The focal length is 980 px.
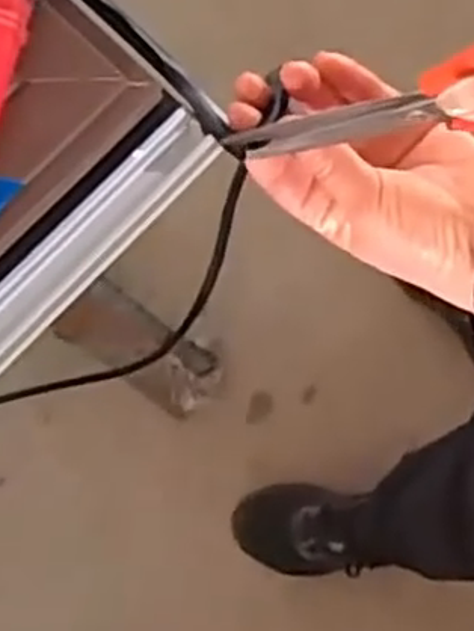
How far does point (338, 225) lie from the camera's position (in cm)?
43.2

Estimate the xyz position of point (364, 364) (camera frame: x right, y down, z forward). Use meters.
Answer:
(0.167, 0.062, 1.297)

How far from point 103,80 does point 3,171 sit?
49 mm

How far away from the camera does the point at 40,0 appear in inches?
13.86

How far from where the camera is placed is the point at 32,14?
0.35 meters

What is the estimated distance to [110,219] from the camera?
1.378 feet

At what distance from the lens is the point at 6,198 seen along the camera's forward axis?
34.8 centimetres

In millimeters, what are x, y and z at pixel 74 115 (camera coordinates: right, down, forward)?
(-60, -73, 352)

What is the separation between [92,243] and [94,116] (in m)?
0.08

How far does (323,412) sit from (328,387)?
34 millimetres

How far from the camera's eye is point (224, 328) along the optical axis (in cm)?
125.5

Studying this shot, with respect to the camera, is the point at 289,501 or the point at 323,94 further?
the point at 289,501

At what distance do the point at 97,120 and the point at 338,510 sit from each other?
890mm

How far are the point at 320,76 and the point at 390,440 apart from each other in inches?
37.52

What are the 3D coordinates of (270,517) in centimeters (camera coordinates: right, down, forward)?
(4.1, 24.1, 122.3)

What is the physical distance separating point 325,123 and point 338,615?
1.11m

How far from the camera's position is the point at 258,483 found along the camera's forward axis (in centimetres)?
128.8

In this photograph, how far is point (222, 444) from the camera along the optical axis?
1273 mm

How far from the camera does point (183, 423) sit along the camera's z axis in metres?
1.27
